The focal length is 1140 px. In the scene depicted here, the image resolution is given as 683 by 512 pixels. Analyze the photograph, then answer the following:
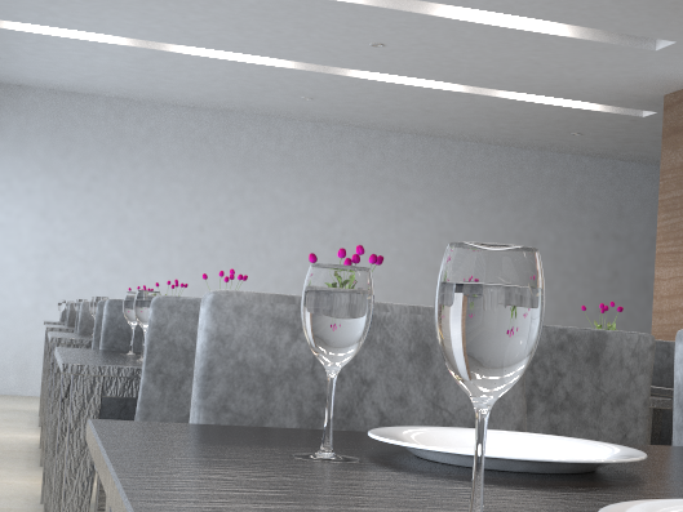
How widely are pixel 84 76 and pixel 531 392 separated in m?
7.34

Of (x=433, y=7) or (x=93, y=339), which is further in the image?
(x=433, y=7)

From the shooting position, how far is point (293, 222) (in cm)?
991

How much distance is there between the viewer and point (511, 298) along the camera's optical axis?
0.52m

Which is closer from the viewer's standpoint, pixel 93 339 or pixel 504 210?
pixel 93 339

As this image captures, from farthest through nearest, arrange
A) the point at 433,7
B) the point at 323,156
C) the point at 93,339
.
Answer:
the point at 323,156
the point at 433,7
the point at 93,339

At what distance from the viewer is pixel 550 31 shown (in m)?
6.51

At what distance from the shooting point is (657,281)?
7.71 metres

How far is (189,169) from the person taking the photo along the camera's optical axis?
31.8 ft

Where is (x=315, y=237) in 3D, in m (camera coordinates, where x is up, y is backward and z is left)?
(0.16, -9.96, 0.22)

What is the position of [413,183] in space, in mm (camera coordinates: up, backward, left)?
(650, -10209, -651)

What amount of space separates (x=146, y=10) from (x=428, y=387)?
586 centimetres

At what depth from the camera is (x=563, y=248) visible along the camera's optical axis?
10.6 m

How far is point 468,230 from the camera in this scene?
10.3 meters

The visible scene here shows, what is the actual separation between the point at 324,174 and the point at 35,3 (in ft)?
12.2

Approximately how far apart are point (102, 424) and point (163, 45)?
276 inches

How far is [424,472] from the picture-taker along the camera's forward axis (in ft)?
2.56

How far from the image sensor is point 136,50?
7.80 metres

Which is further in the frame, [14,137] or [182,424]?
[14,137]

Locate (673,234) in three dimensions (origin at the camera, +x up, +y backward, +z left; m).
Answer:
(0.15, -7.57, -2.22)

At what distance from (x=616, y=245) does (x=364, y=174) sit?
8.35 ft

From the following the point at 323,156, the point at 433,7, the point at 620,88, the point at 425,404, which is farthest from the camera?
the point at 323,156

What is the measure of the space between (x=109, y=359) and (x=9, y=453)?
12.1ft
